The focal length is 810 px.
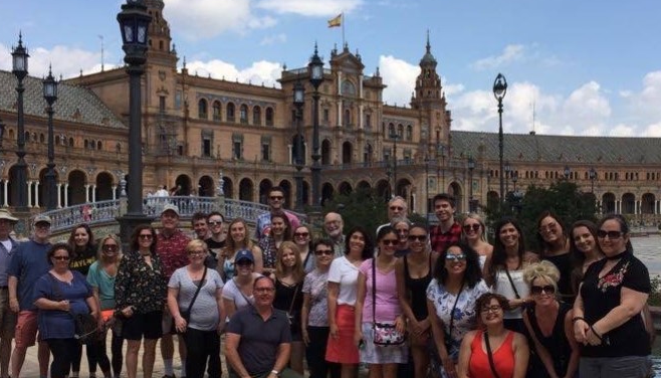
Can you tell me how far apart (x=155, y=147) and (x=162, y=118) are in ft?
9.30

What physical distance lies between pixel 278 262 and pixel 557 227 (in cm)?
301

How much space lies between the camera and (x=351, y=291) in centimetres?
760

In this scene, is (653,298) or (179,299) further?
(653,298)

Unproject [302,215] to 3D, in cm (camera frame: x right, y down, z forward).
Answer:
(-97, 94, 2860)

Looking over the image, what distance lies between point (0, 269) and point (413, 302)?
4.86 metres

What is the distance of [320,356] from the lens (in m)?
8.13

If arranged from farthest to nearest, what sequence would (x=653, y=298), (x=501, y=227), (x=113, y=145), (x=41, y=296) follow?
(x=113, y=145), (x=653, y=298), (x=41, y=296), (x=501, y=227)

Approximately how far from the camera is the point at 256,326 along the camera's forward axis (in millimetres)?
7670

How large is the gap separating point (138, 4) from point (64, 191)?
173 ft

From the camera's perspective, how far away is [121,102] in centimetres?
7707

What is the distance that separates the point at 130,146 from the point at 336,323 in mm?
6550

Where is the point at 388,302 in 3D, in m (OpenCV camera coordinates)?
(0.52, 1.02, 7.33)

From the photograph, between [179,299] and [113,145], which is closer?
[179,299]

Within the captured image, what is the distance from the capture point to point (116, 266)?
31.0 feet

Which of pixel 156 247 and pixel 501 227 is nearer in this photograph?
pixel 501 227

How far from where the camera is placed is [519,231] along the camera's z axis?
22.4 feet

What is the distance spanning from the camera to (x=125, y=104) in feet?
252

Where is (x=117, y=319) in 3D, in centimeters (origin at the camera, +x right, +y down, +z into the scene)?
(-231, 141, 878)

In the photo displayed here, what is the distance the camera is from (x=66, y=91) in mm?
74222

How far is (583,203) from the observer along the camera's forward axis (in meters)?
23.6

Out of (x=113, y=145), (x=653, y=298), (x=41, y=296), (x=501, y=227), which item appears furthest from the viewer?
(x=113, y=145)

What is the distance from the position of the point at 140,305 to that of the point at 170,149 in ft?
220
